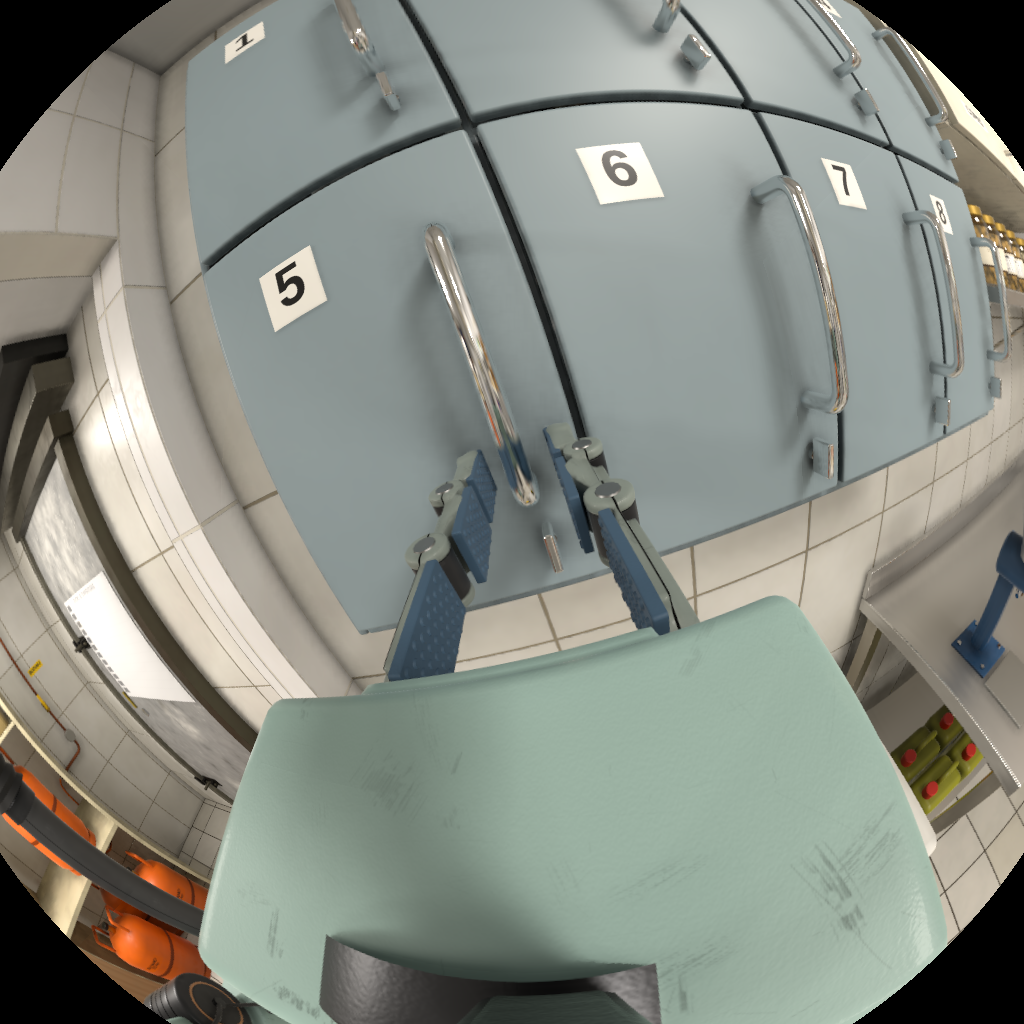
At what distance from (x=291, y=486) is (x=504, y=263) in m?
0.187

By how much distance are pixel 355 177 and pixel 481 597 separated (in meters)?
0.280

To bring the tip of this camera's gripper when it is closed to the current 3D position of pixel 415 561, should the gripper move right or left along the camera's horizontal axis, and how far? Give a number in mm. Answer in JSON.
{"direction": "left", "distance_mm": 34}

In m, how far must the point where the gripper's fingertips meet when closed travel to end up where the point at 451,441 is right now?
0.055

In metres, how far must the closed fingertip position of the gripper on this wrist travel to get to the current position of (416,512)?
0.081

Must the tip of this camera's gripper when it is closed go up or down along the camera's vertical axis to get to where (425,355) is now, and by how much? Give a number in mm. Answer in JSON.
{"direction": "up", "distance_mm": 68}

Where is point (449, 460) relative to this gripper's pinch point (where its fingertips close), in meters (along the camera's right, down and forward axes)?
(-0.039, -0.013, 0.037)

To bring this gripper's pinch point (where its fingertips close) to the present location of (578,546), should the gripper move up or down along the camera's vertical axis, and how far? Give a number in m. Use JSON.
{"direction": "down", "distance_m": 0.038}

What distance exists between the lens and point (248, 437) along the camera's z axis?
1.474 feet

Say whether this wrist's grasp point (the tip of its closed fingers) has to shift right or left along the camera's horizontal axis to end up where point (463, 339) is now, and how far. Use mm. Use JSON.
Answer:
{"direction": "left", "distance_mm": 24}

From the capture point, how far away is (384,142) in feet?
0.421

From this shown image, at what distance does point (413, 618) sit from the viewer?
9.2cm

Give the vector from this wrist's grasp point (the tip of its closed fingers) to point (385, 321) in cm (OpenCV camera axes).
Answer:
(-7.3, -8.7, 0.6)

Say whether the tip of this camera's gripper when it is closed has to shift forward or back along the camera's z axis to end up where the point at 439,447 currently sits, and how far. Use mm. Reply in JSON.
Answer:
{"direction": "forward", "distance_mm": 34}

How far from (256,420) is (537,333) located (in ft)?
0.597

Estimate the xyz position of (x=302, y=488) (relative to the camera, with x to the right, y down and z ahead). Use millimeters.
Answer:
(-135, -15, 213)

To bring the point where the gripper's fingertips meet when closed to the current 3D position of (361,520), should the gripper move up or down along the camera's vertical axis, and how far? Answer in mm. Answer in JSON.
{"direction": "down", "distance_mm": 21}

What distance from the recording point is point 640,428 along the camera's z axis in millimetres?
199

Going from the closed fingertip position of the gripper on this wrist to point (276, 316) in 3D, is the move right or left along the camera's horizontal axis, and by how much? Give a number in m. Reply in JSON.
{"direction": "left", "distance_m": 0.145}

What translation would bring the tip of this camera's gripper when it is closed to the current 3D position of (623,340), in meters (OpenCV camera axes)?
(0.056, -0.077, 0.010)
